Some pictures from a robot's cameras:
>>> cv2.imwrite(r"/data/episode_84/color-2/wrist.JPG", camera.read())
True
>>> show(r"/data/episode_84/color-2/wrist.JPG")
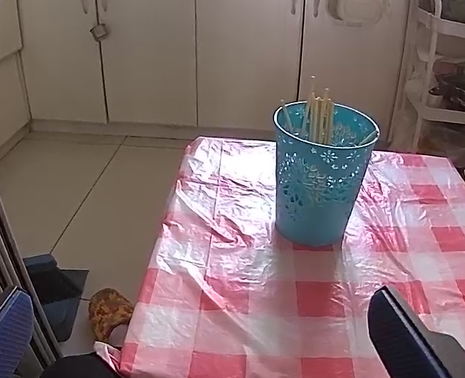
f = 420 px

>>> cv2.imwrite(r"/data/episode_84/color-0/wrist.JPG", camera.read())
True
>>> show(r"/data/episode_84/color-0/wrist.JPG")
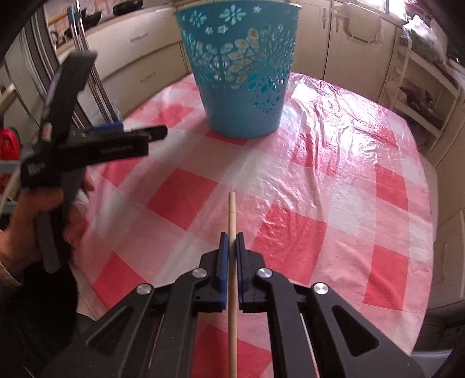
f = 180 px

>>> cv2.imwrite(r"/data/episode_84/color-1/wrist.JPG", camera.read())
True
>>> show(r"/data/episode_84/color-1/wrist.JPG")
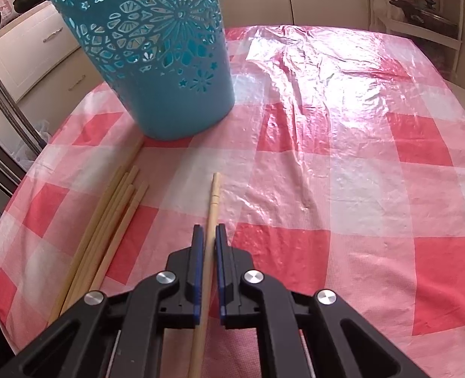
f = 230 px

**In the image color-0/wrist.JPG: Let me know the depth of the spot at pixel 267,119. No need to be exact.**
0.2 metres

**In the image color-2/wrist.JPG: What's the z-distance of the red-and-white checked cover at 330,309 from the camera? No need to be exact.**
0.5 metres

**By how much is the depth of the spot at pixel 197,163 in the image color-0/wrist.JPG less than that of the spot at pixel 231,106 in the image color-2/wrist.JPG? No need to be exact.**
1.3 metres

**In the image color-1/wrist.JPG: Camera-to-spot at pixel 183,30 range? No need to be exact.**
0.1 metres

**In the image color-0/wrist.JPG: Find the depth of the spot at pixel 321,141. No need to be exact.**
0.2 metres

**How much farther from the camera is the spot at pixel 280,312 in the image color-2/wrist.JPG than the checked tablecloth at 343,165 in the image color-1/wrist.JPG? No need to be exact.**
0.3 metres

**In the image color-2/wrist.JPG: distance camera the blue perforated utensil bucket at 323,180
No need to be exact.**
0.5 metres

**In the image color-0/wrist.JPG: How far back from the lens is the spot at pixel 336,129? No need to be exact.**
0.2 metres

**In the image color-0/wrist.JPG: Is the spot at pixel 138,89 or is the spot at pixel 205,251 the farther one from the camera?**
The spot at pixel 138,89

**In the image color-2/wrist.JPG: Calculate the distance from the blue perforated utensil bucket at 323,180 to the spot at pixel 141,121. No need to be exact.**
1.2 metres

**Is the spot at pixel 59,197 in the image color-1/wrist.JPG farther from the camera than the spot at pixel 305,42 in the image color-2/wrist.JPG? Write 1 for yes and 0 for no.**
0

